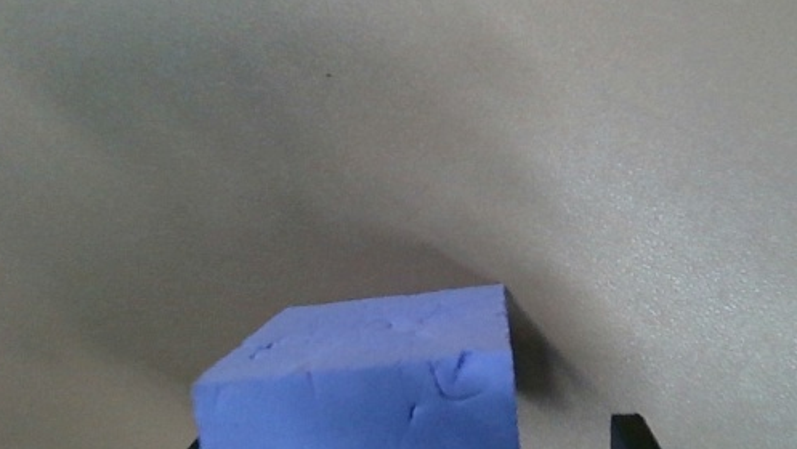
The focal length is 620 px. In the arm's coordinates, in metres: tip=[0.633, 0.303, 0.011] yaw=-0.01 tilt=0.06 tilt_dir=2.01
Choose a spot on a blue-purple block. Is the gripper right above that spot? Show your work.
Blue-purple block: at (358, 424)
Where the gripper would land: (429, 424)
Offset right in the image ≈ -0.008 m
Offset up in the image ≈ 0.023 m
Image right, in the arm's axes = (cos(yaw), sin(yaw)) = (cos(-0.01), sin(-0.01)) = (1.000, -0.010)
Image up, in the arm's axes = (-sin(yaw), cos(yaw)) = (0.010, 1.000)
Move = offset right · image right + offset up · image up = -0.008 · (1.000, -0.010) + 0.023 · (0.010, 1.000) = (-0.008, 0.023) m
Goal = tip + move = (0.633, 0.303) + (-0.008, 0.023) = (0.625, 0.326) m
Length of the move = √((-0.008)² + 0.023²) = 0.024 m
Lined up (within 0.02 m)? 0.024 ≥ 0.02, so no
